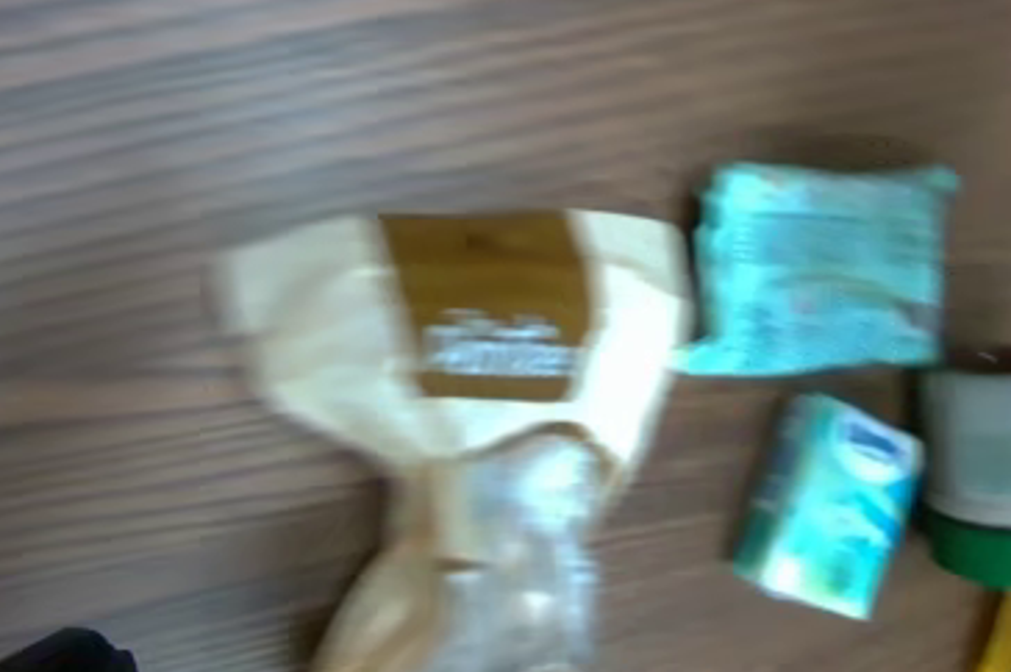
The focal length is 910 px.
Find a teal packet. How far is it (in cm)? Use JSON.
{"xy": [817, 240], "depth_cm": 32.4}
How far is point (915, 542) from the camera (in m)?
0.391
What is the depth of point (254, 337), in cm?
24.5
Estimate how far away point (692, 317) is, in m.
0.317
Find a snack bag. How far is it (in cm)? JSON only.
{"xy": [465, 337], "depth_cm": 25.2}
